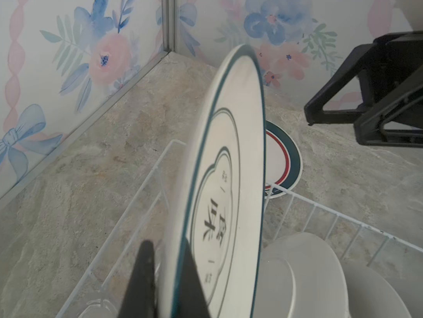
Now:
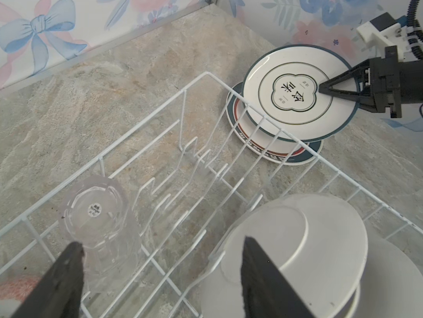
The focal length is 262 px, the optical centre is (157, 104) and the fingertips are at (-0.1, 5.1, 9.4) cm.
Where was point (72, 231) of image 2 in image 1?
out of view
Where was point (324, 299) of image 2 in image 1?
out of view
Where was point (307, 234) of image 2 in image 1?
[295, 290]
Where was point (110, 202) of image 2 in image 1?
out of view
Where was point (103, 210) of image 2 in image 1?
out of view
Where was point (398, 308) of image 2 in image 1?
out of view
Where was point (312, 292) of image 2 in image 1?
out of view
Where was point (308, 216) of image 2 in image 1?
[292, 266]
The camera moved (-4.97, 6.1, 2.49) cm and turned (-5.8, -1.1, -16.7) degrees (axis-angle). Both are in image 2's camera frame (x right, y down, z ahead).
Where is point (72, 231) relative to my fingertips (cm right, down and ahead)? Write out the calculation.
In image 1: out of view, so can't triangulate
Depth ≈ 23.5 cm
Right of the camera ≈ -7.7 cm
Down from the camera ≈ 10.6 cm
From the fingertips = (right, down, depth) − fingertips = (-7.7, 10.6, 23.5) − (-0.1, 5.1, 9.4) = (-7.6, 5.5, 14.1) cm
Is that point where the fingertips would close? no
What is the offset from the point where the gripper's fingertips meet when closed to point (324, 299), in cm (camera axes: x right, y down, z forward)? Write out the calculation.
In image 1: out of view, so can't triangulate
Depth ≈ 19.2 cm
Right of the camera ≈ 12.3 cm
Down from the camera ≈ 13.4 cm
From the fingertips = (right, down, depth) − fingertips = (12.3, 13.4, 19.2) − (-0.1, 5.1, 9.4) = (12.4, 8.3, 9.8) cm
Is that point where the fingertips would close? no
